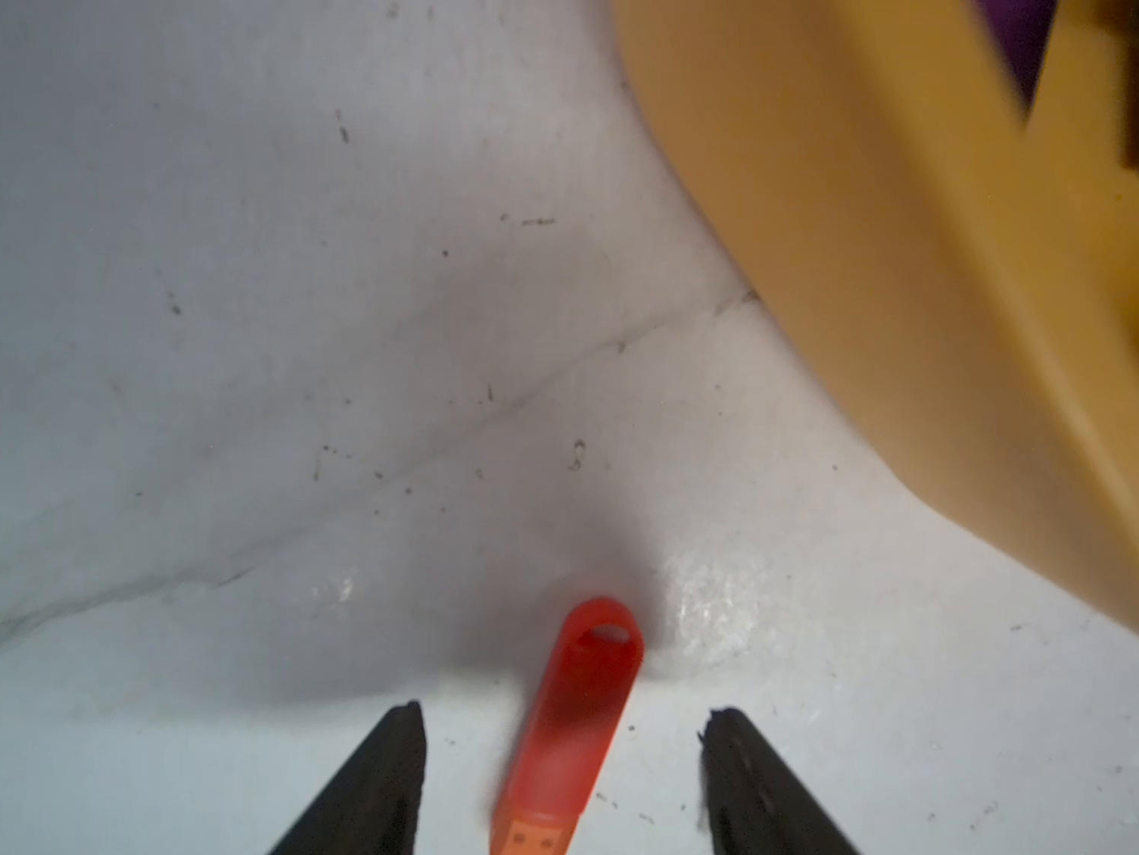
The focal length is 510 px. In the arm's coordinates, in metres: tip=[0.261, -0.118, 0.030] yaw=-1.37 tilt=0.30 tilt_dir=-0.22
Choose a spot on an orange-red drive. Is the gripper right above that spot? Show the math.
Orange-red drive: pixel (595, 657)
Going straight down, the gripper lands at: (569, 706)
Gap right in the picture ≈ 0.005 m
Gap up in the picture ≈ 0.010 m
Picture right, in the arm's axes = (cos(yaw), sin(yaw)) = (cos(-1.37), sin(-1.37)) = (0.199, -0.980)
Picture up, in the arm's axes = (-sin(yaw), cos(yaw)) = (0.980, 0.199)
Move = gap right × picture right + gap up × picture up = 0.005 × (0.199, -0.980) + 0.010 × (0.980, 0.199) = (0.011, -0.003) m
Goal = tip + move = (0.261, -0.118) + (0.011, -0.003) = (0.272, -0.121) m
Distance to move = √(0.011² + (-0.003)²) = 0.011 m
Lined up (within 0.02 m)? 0.011 < 0.02, so yes
